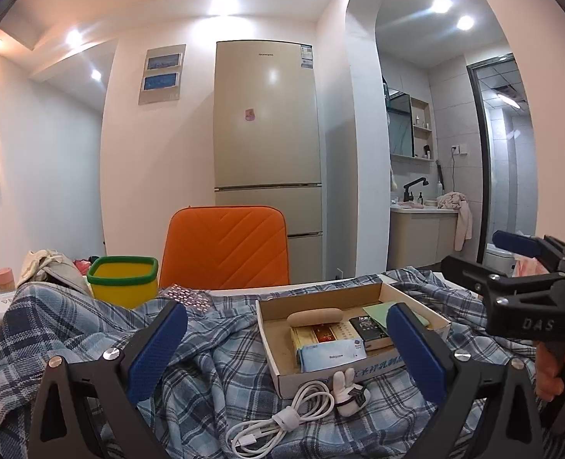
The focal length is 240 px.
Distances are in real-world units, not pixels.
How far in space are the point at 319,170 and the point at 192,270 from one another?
32.05 inches

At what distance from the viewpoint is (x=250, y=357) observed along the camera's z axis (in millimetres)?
285

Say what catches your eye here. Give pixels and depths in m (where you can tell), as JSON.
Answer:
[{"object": "plaid cloth", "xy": [217, 371]}, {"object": "orange chair", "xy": [228, 245], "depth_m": 0.599}, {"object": "small white plush toy", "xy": [350, 392], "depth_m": 0.187}, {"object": "yellow bin", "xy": [126, 282], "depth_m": 0.328}, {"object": "coiled white cable", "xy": [282, 421]}, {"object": "cardboard box", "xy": [363, 375], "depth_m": 0.219}]

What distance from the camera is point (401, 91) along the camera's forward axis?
1.739 metres

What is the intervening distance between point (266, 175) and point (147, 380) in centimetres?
109.0

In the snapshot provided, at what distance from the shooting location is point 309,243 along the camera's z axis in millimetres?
1205

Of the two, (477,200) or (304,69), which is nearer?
(304,69)

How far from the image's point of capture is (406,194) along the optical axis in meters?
1.817

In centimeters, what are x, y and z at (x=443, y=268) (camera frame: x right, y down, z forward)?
(11.7, 2.8, 14.2)

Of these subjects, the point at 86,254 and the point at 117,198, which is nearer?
the point at 117,198

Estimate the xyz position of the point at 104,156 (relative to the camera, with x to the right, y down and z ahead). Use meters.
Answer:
(-1.318, -0.550, 1.330)

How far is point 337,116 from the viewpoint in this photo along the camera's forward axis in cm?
144.0

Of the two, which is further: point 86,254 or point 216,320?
point 86,254

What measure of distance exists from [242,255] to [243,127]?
28.59 inches

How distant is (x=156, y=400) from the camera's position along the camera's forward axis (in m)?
0.172

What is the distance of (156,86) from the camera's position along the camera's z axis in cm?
133.0

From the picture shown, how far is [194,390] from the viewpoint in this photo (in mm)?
200

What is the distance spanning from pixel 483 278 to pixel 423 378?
0.088 metres
